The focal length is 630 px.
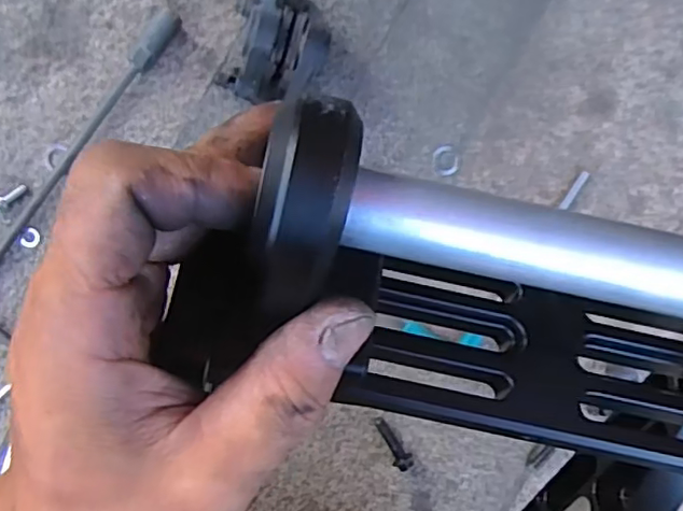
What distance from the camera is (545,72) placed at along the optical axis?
0.567 meters

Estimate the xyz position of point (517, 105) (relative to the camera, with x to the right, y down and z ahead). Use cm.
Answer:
(13.8, -11.8, 56.1)

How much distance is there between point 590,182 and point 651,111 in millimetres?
77

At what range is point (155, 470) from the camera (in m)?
0.138

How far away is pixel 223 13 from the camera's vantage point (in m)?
0.521

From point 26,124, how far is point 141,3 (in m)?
0.131

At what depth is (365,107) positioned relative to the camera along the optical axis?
1.761 feet

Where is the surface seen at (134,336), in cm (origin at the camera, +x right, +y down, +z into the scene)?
(-4.8, 1.9, 13.7)

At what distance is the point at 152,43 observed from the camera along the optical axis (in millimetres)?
494

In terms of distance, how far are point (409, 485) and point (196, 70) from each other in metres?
0.389

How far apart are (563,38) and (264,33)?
0.843 feet

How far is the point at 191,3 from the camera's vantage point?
515mm

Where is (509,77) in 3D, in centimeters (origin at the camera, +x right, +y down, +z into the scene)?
(12.9, -13.9, 55.9)

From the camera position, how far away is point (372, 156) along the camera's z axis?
0.535m

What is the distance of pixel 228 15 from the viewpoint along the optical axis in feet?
1.709

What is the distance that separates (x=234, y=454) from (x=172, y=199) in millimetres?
61

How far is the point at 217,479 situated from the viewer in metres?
0.141

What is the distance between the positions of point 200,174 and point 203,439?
6.1cm
